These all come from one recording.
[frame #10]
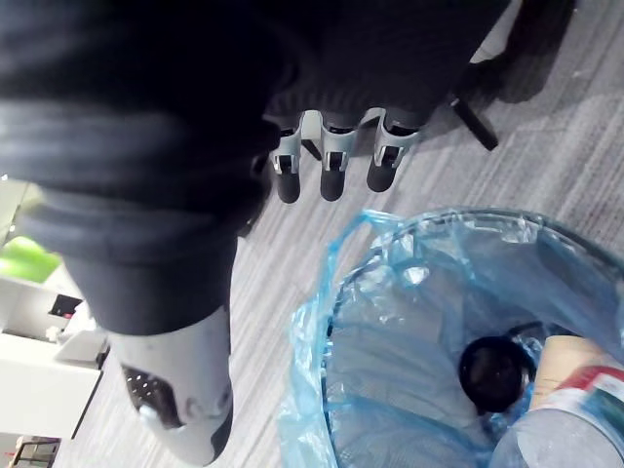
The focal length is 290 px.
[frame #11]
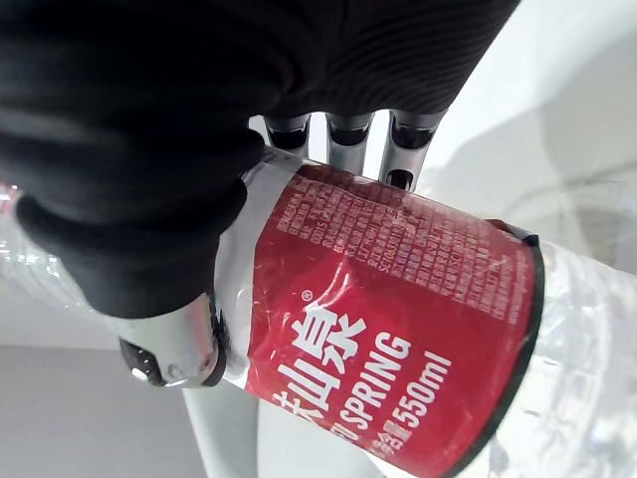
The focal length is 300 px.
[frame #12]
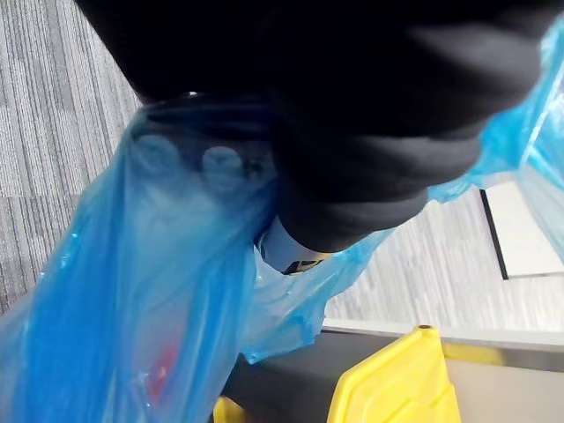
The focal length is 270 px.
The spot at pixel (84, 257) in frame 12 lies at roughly 10 centimetres from the camera.
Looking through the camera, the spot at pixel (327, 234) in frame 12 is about 9 centimetres away.
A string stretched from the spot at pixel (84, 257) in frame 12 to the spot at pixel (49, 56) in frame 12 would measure 71 centimetres.
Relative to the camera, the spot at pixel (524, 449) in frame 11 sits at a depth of 7 centimetres.
